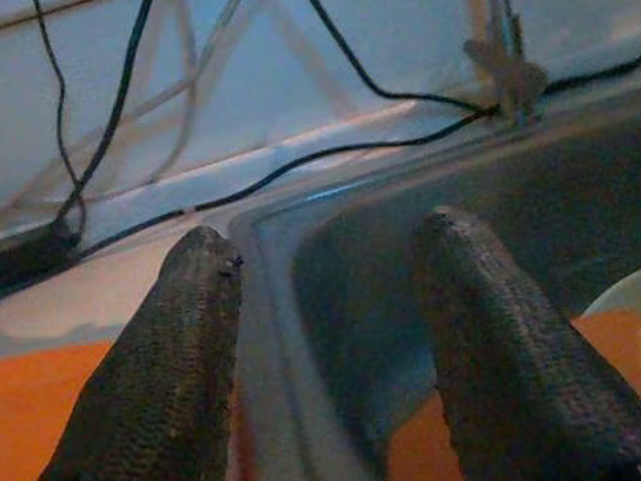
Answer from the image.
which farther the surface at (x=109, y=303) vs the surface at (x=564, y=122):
The surface at (x=564, y=122).
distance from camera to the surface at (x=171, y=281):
3 inches.
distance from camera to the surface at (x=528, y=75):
18 inches.
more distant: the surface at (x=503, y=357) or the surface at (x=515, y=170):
The surface at (x=515, y=170).
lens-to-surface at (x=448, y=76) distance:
20 inches.
